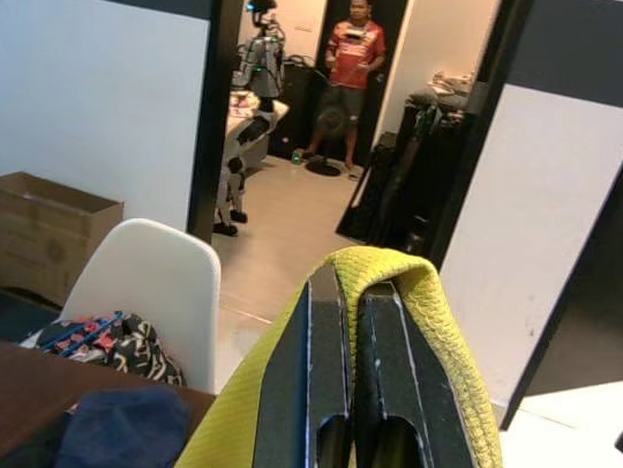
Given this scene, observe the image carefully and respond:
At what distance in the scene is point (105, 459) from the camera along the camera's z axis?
35.4 cm

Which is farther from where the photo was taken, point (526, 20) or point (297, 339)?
point (526, 20)

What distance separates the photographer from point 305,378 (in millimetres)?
73

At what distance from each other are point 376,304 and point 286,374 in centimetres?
2.2

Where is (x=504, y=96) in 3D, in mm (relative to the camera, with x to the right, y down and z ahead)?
(484, -345, 1169)

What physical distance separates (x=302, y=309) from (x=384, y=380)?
0.073 feet

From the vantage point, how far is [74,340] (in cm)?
73.5

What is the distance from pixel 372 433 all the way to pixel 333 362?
12mm

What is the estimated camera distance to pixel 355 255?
10.3 cm

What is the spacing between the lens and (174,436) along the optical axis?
0.403 metres

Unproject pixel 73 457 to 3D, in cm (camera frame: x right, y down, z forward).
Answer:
(-18.0, 16.8, 35.8)

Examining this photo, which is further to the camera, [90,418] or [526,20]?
[526,20]

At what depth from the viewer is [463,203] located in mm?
1276

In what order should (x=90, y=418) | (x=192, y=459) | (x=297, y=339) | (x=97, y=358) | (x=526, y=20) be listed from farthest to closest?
1. (x=526, y=20)
2. (x=97, y=358)
3. (x=90, y=418)
4. (x=192, y=459)
5. (x=297, y=339)

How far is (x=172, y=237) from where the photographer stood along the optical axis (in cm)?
77.9

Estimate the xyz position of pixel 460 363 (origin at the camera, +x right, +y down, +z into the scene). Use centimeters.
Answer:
(3.1, 2.7, 10.0)

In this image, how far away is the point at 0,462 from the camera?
38.1cm

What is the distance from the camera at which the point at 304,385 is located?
0.236 feet

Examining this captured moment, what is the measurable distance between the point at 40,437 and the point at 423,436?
45.2cm

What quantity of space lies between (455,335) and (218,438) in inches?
2.57

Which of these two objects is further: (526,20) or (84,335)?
(526,20)

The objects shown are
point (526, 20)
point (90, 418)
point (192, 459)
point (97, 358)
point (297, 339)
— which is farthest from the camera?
point (526, 20)

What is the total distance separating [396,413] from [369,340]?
15 millimetres
